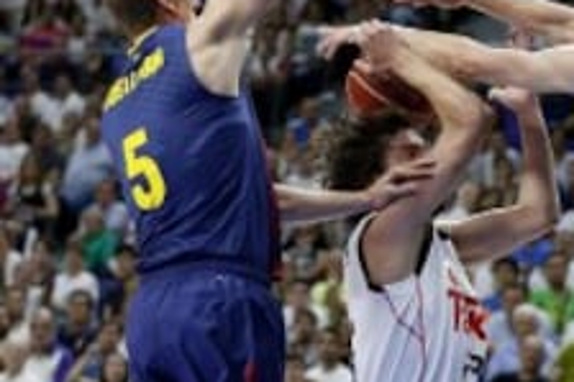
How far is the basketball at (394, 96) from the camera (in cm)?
782.0
